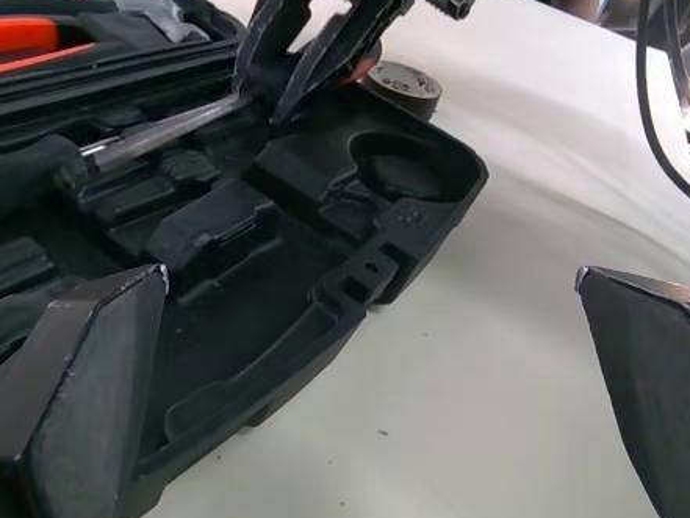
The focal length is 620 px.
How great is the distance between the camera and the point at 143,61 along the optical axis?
26.0 cm

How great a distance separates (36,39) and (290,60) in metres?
0.113

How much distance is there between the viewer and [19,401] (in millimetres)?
63

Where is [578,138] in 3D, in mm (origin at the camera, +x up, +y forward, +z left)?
(82, 422, -158)

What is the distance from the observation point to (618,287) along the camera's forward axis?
94 millimetres

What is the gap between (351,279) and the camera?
200mm

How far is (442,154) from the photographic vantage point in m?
0.295

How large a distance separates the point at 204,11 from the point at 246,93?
0.315 ft

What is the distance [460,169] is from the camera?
29.0 cm

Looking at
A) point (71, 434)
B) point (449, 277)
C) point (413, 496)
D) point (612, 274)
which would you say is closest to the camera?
point (71, 434)

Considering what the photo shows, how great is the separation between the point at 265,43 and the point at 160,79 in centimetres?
4.8

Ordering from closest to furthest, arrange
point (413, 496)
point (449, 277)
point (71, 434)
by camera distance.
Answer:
point (71, 434)
point (413, 496)
point (449, 277)

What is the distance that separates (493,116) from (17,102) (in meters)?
0.295

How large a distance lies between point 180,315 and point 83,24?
18.2cm

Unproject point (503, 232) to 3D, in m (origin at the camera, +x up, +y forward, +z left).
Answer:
(0.013, 0.293, -0.074)

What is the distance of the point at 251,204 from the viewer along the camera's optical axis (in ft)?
0.717

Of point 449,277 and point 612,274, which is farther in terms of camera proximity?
point 449,277

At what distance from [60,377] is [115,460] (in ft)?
0.063

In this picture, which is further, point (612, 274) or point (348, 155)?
point (348, 155)

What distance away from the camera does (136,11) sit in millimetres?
322

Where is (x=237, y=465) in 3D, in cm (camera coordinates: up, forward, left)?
(-5.5, 16.4, 2.9)

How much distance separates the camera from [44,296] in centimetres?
16.2

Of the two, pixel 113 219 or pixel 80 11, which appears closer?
pixel 113 219
